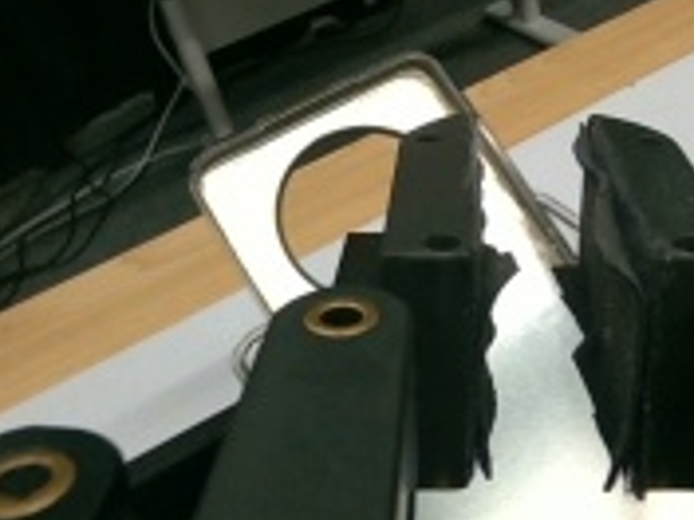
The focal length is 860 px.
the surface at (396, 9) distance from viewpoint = 2.18 meters.
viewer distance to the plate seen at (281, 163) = 0.24 meters.
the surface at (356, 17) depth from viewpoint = 2.18 meters.
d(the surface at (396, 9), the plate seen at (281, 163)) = 2.04 meters.
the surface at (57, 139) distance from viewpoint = 1.97 meters.
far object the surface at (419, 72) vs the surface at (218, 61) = The surface at (218, 61).
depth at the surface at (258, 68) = 2.11 meters.
